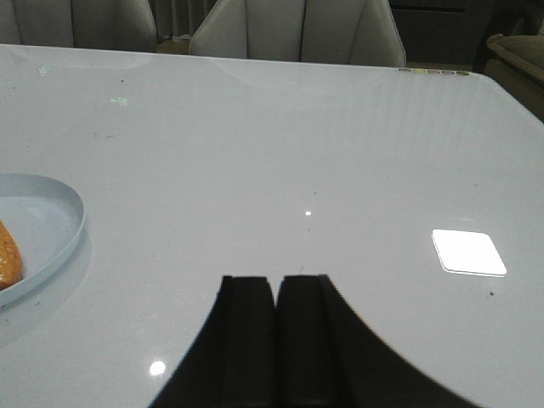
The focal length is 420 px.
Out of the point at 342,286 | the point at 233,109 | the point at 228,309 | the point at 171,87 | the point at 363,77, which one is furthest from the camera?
the point at 363,77

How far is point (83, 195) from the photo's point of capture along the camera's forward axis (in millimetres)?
423

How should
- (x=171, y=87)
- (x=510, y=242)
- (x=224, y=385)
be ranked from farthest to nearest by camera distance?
1. (x=171, y=87)
2. (x=510, y=242)
3. (x=224, y=385)

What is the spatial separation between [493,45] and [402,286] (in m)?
1.570

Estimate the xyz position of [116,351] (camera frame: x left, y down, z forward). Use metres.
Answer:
(0.100, 0.103, 0.276)

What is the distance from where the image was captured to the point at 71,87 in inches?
26.39

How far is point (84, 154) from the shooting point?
49.2 centimetres

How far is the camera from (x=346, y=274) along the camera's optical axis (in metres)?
0.344

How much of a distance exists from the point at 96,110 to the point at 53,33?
65.3 cm

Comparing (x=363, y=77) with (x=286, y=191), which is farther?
(x=363, y=77)

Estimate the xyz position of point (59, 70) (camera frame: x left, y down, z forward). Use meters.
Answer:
(0.366, -0.217, 0.739)

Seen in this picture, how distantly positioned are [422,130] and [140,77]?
0.471 m

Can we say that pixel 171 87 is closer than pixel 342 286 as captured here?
No

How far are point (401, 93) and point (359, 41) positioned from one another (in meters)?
0.245

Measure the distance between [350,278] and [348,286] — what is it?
10 mm

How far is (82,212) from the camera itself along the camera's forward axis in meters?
0.374

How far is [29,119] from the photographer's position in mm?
566

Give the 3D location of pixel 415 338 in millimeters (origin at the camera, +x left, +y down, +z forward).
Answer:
(-102, 101, 294)

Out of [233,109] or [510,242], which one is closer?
[510,242]

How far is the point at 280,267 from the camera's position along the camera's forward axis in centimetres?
34.7

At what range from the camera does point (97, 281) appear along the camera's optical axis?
326 mm

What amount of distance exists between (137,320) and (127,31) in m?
0.919

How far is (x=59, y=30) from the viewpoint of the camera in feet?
3.598
